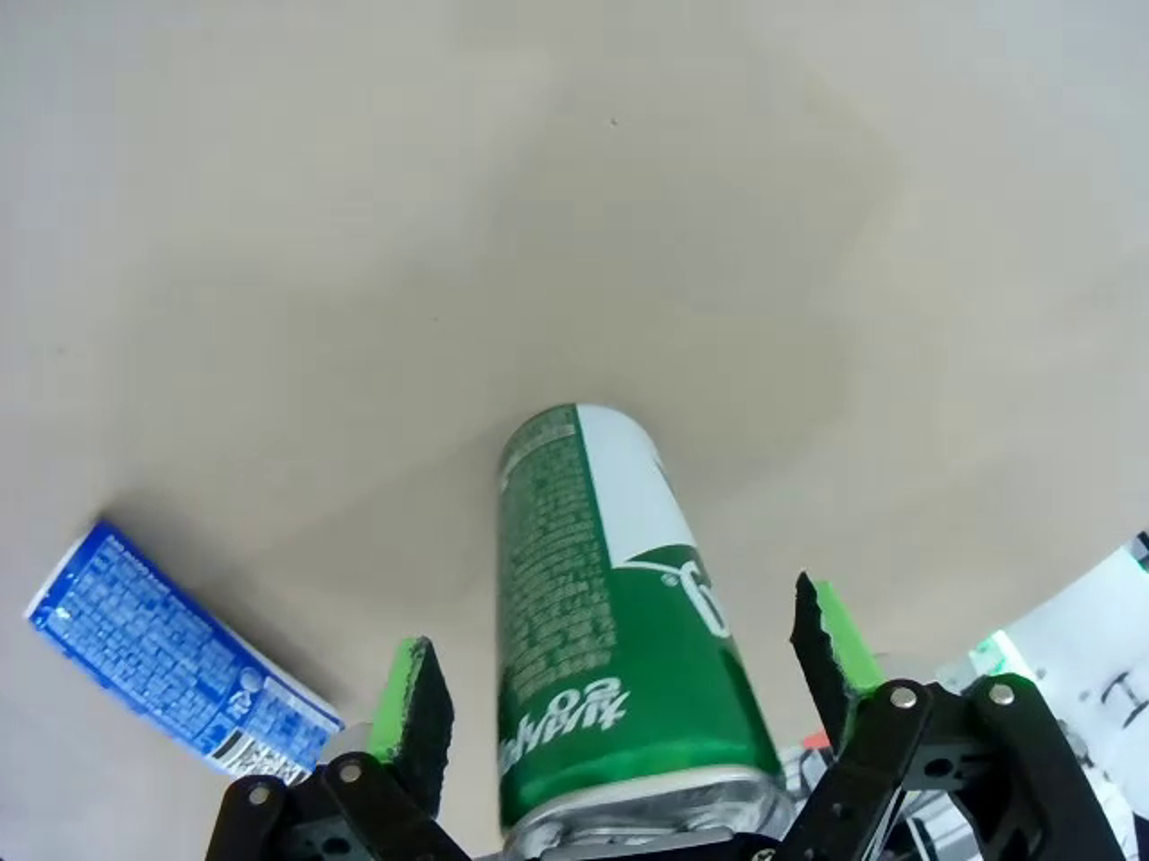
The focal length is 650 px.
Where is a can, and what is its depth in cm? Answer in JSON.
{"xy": [632, 730], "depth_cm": 8.6}
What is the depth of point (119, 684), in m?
0.175
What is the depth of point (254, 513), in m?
0.207
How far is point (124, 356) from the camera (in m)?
0.175
